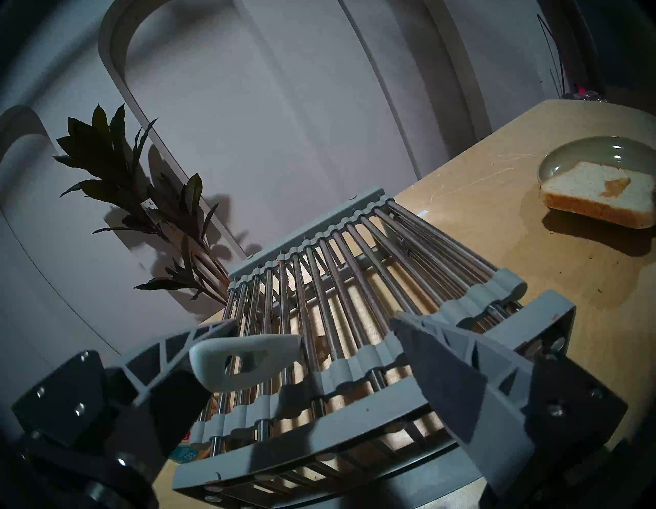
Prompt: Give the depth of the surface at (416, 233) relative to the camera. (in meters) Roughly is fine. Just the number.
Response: 0.21

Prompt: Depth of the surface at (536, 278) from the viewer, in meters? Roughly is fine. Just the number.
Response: 0.19

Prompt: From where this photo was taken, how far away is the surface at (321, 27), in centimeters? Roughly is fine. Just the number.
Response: 122

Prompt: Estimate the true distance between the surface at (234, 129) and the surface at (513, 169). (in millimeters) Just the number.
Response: 1524

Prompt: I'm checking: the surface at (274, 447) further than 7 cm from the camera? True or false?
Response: True.

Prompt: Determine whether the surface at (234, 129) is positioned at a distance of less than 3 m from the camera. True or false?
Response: True.

